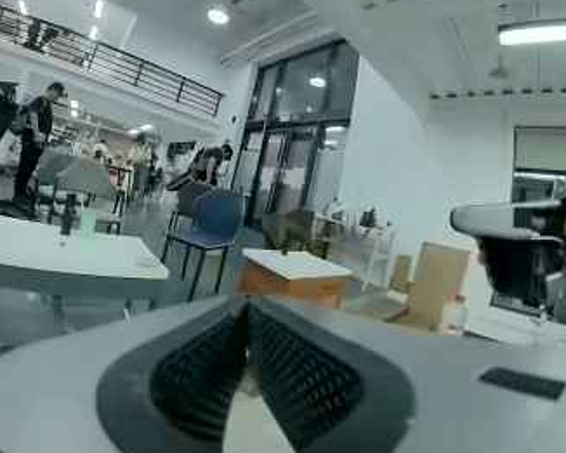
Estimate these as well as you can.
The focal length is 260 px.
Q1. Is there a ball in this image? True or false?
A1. false

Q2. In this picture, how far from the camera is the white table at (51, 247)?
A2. The white table at (51, 247) sits about 0.73 m away.

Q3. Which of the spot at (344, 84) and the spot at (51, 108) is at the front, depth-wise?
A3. The nearer one is the spot at (51, 108).

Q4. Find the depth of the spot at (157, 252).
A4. The camera is 2.62 m from the spot at (157, 252).

